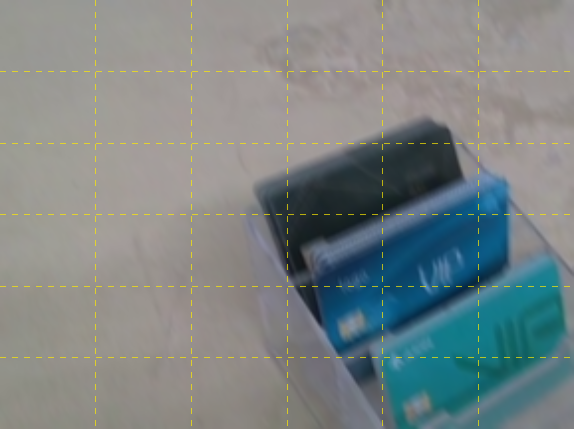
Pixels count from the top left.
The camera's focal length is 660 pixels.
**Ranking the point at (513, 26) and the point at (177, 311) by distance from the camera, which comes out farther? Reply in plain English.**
For the point at (513, 26) versus the point at (177, 311), the deeper object is the point at (513, 26).

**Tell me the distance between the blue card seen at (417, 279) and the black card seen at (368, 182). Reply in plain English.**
Straight-line distance, the blue card seen at (417, 279) to the black card seen at (368, 182): 4 centimeters.

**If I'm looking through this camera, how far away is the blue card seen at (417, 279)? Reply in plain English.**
The distance between the camera and the blue card seen at (417, 279) comes out to 25 centimeters.

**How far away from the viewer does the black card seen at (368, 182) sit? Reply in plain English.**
The distance from the camera to the black card seen at (368, 182) is 26 centimeters.

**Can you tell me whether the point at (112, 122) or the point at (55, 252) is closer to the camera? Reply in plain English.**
When the point at (112, 122) and the point at (55, 252) are compared by distance to the camera, the closer is the point at (55, 252).

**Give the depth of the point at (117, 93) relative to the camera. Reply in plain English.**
The camera sees the point at (117, 93) at a depth of 40 centimeters.

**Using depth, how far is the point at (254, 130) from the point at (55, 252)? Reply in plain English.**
The real-world distance between the point at (254, 130) and the point at (55, 252) is approximately 13 centimeters.

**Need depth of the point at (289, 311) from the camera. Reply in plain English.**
The z-distance from the camera to the point at (289, 311) is 24 centimeters.

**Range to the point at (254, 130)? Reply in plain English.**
The range from the camera to the point at (254, 130) is 38 centimeters.

